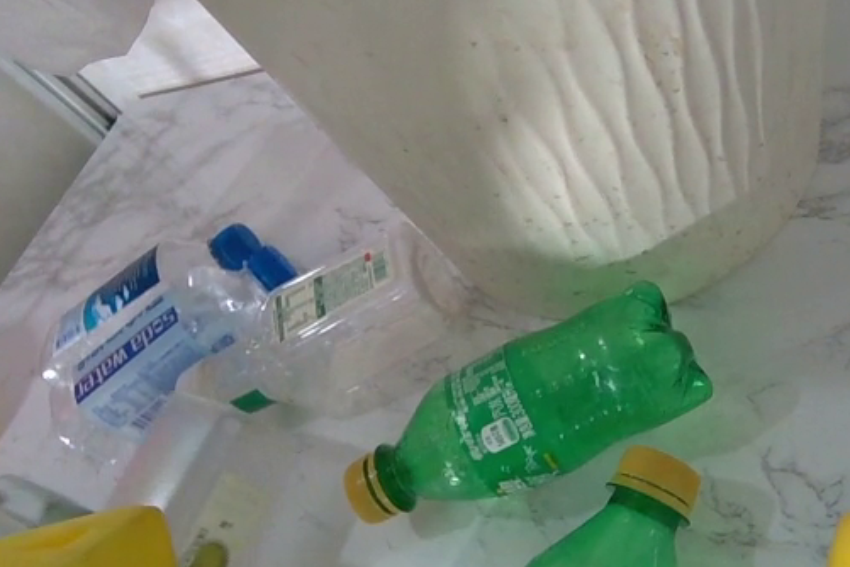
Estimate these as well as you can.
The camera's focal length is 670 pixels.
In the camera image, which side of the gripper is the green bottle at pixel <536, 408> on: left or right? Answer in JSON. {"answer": "right"}
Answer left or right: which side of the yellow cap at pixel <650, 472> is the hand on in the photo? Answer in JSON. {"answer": "left"}
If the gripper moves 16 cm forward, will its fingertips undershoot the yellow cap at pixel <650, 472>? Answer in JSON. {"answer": false}
